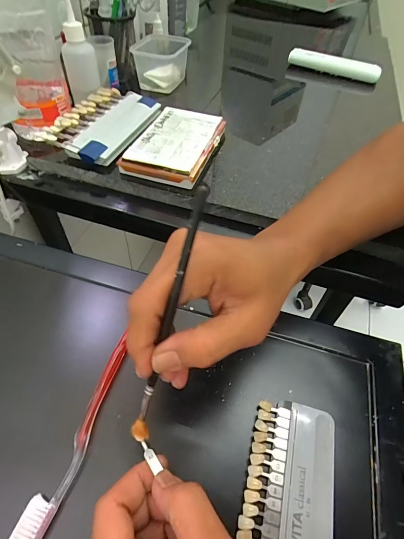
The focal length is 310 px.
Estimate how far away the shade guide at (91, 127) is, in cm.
42.5
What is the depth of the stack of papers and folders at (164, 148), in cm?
40.6
